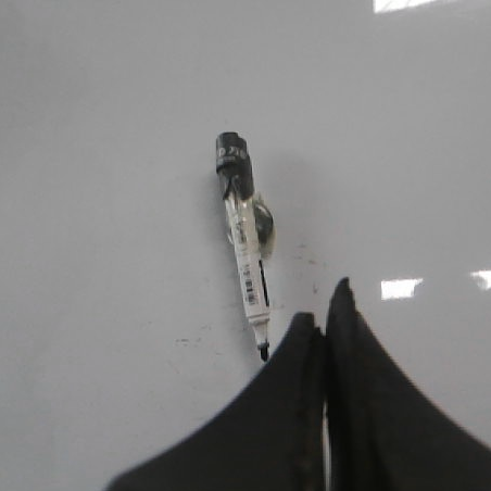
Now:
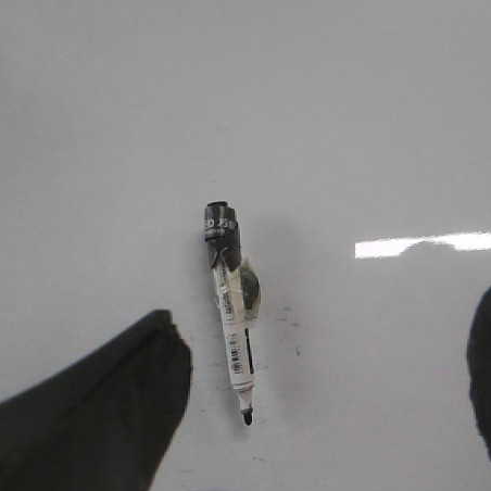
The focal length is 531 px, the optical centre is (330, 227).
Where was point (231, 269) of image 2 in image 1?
[244, 199]
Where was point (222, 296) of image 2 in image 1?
[234, 226]
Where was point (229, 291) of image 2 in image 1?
[242, 221]
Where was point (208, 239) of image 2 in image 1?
[219, 169]
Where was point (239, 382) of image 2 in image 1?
[254, 314]
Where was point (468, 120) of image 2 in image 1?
[481, 51]
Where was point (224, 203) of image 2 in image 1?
[234, 133]
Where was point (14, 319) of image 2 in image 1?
[27, 264]
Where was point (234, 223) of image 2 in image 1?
[245, 153]
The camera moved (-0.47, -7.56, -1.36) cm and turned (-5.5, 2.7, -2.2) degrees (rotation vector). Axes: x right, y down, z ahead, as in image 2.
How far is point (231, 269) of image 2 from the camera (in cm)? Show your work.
Match in image 1: (244, 199)
Lens distortion: small
With the camera's turn undone = (244, 199) rotated by (5.5, -2.7, 2.2) degrees = (219, 143)
Parallax in y = 143 - 269 = -126 px
Pixels from centre = 143 - 227 = -84 px
Depth = (focal length * move down - pixels from centre * move ahead) / parallax = (531 * (-7.56) - (-84) * (-1.36)) / (-126) = (-4014.36 - 114.24) / (-126) = -4128.6 / (-126) = 32.8 cm
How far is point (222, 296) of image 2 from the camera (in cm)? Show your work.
Match in image 1: (234, 226)
Lens distortion: small
With the camera's turn undone = (234, 226) rotated by (5.5, -2.7, 2.2) degrees = (208, 170)
Parallax in y = 170 - 296 = -126 px
Pixels from centre = 170 - 227 = -57 px
Depth = (focal length * move down - pixels from centre * move ahead) / parallax = (531 * (-7.56) - (-57) * (-1.36)) / (-126) = (-4014.36 - 77.52) / (-126) = -4091.88 / (-126) = 32.5 cm
